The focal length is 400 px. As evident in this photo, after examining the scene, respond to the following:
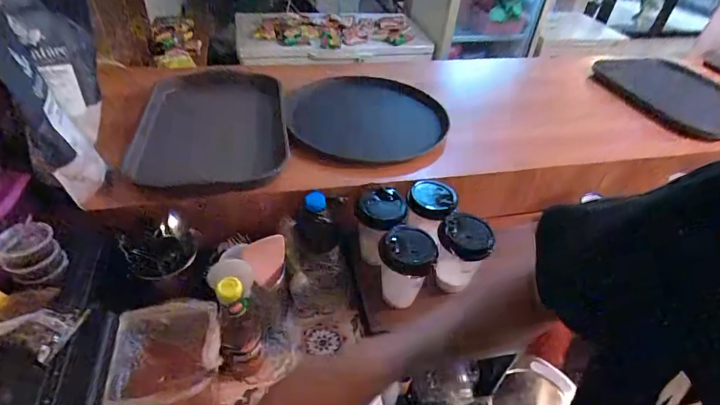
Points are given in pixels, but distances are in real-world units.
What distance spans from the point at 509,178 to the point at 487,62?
580mm

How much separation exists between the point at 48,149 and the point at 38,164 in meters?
0.024

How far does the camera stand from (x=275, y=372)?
0.650 m

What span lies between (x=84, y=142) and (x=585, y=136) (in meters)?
1.026

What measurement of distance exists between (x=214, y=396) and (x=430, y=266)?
38.1 cm

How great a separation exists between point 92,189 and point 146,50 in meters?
1.164

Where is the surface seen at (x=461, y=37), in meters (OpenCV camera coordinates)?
(0.497, -0.806, 1.944)

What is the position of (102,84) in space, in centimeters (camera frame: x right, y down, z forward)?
(-64.5, -29.6, 99.5)

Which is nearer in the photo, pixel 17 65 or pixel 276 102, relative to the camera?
pixel 17 65

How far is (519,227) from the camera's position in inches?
30.80

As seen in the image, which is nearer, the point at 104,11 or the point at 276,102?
the point at 276,102

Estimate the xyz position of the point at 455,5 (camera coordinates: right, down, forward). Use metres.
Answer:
(0.410, -0.842, 1.697)

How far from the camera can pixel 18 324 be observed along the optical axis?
434 millimetres

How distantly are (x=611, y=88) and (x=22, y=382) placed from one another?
1278 mm

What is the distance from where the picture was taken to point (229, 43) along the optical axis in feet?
7.279

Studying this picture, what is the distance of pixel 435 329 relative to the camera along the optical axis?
667 millimetres

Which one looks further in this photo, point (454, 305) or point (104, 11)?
point (104, 11)

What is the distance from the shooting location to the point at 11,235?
18.84 inches

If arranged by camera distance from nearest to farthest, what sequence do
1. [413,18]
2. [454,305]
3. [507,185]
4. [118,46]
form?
1. [454,305]
2. [507,185]
3. [118,46]
4. [413,18]

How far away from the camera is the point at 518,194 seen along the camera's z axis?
0.805m

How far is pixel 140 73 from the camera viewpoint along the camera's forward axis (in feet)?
3.130

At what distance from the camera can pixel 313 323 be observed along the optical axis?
713 mm

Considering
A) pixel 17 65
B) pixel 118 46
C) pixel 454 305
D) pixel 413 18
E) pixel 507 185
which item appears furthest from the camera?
pixel 413 18
